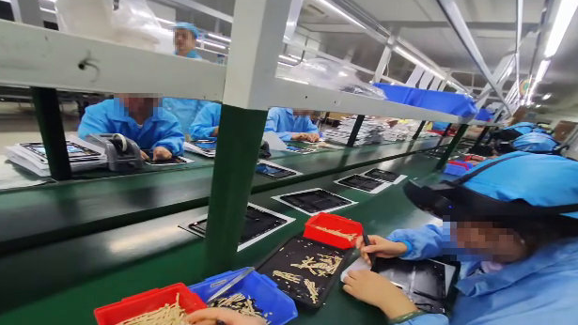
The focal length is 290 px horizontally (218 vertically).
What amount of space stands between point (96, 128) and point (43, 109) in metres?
0.423

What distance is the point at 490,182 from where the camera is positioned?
0.453 m

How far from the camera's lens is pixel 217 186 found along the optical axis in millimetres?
406

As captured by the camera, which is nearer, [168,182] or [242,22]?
[242,22]

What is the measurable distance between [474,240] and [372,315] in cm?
24.7

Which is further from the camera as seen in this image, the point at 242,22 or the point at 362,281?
the point at 362,281

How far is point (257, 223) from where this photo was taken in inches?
30.60

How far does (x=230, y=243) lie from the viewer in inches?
16.91

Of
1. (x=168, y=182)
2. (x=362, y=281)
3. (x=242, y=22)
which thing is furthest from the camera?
(x=168, y=182)

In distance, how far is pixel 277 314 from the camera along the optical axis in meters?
0.417

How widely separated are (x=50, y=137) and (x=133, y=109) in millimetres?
491

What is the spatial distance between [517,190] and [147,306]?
0.584 metres

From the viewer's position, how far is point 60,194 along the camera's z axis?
860 millimetres

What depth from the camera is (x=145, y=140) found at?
130.8 centimetres

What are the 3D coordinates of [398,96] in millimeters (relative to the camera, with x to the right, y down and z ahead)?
(629, -486, 1884)

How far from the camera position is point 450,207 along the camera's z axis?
425 mm

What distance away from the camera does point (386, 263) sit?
2.184ft

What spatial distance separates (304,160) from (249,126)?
76.39 inches

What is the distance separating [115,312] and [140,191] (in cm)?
89.9

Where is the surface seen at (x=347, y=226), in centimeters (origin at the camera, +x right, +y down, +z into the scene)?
(15.7, 23.0, 77.5)

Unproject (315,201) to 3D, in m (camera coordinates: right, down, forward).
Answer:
(0.093, 0.183, 1.026)

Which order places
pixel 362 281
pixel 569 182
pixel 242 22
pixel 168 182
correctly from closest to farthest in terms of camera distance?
pixel 242 22 < pixel 569 182 < pixel 362 281 < pixel 168 182

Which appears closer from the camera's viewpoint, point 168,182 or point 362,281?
point 362,281
